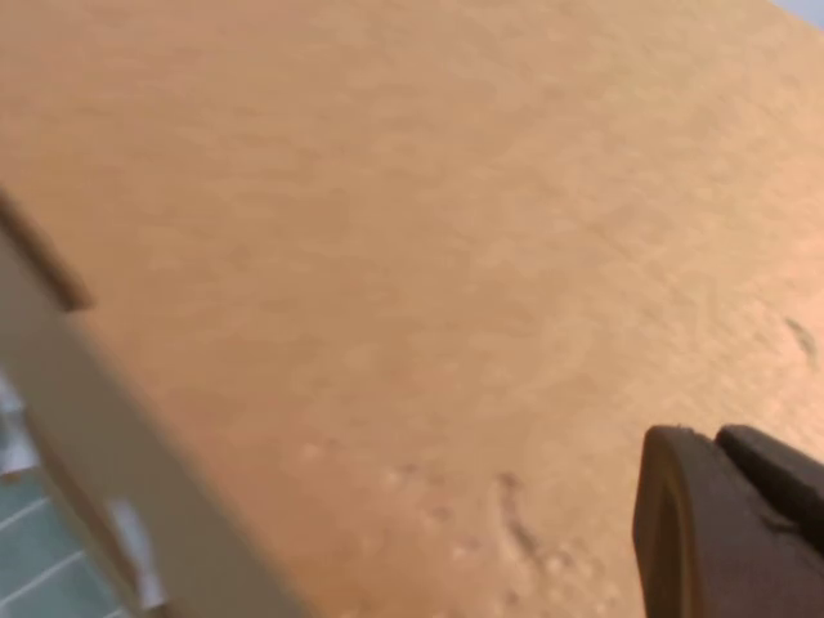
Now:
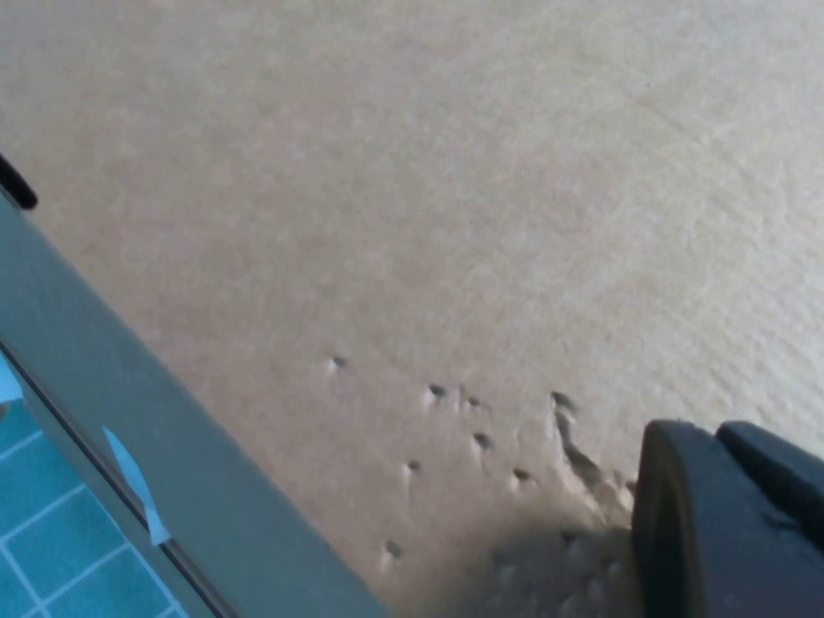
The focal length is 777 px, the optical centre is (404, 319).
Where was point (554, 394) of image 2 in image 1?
[504, 470]
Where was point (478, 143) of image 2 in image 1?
[451, 259]
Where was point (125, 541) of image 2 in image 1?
[117, 608]
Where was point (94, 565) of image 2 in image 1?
out of view
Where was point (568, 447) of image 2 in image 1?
[514, 514]
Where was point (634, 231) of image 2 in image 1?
[578, 336]
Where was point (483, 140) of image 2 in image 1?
[456, 257]
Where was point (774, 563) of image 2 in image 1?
on the gripper
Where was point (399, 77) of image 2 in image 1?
[389, 203]
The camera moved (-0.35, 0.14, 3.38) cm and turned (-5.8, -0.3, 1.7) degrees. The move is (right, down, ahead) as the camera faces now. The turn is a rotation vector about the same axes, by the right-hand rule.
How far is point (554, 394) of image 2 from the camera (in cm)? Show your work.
Match in image 1: (504, 470)
Lens distortion: small
Without the rotation = (504, 470) rotated by (5.8, 0.3, -1.7) degrees = (510, 387)
Disparity in x = 510 - 554 = -44 px
Pixels from centre = 510 - 404 = 106 px
Depth = (focal length · move right - pixels from centre · move ahead) / disparity = (777 · (-0.35) - 106 · 3.38) / (-44) = (-271.95 - 358.28) / (-44) = -630.23 / (-44) = 14.3 cm
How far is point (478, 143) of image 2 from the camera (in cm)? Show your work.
Match in image 1: (451, 259)
Lens distortion: small
Without the rotation = (451, 259) rotated by (5.8, 0.3, -1.7) degrees = (453, 177)
Disparity in y = 177 - 143 = 34 px
Pixels from centre = 177 - 319 = -142 px
Depth = (focal length · move down - pixels from centre · move ahead) / disparity = (777 · 0.14 - (-142) · 3.38) / 34 = (108.78 - (-479.96)) / 34 = 588.74 / 34 = 17.3 cm
